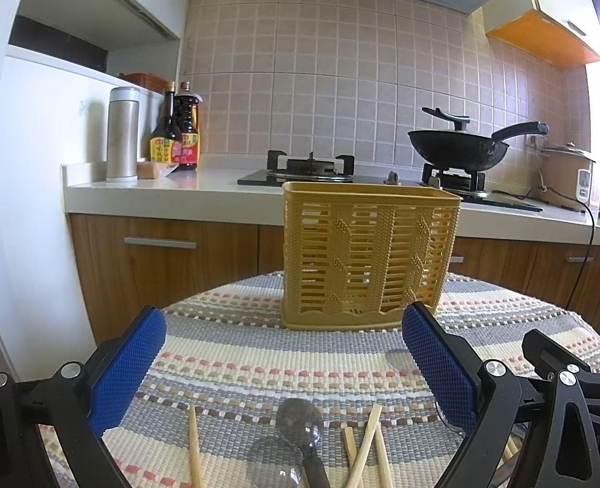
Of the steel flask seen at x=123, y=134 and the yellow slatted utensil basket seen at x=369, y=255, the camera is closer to the yellow slatted utensil basket.
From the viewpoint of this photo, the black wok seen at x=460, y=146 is 63.4 cm away.
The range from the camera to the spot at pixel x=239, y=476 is 14.0 cm.
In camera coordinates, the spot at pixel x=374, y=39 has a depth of 86.7 cm.
